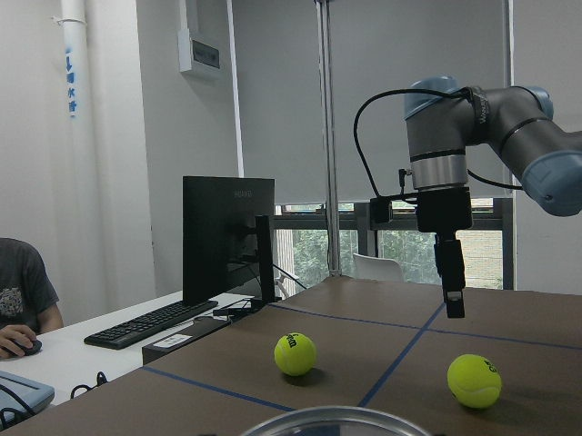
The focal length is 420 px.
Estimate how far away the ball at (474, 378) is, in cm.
52.1
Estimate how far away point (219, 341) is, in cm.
85.7
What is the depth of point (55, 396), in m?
0.860
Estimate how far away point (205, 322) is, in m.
1.100
